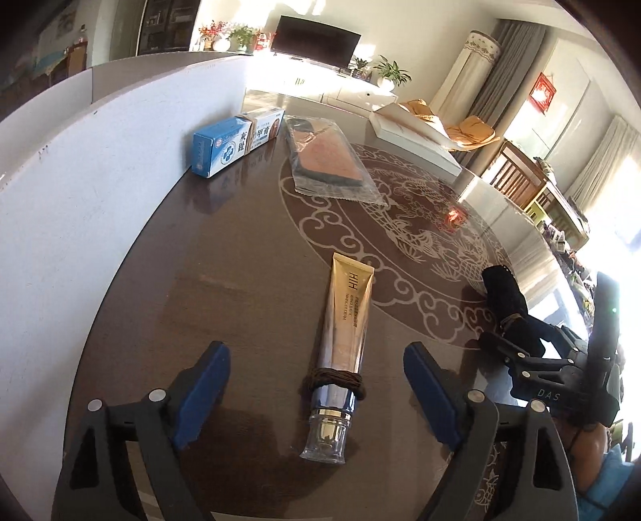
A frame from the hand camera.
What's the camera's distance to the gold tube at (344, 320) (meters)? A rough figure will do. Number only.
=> 0.15
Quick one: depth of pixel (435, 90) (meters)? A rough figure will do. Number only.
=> 1.98
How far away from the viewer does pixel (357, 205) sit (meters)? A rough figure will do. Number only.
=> 0.24
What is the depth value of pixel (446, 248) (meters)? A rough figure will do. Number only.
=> 0.25
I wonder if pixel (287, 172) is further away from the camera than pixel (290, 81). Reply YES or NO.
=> NO.
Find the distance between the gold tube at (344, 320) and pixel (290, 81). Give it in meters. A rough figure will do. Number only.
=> 2.88
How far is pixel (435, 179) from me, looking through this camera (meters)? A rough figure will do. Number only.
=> 0.38
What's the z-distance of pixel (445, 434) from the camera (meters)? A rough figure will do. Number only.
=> 0.06
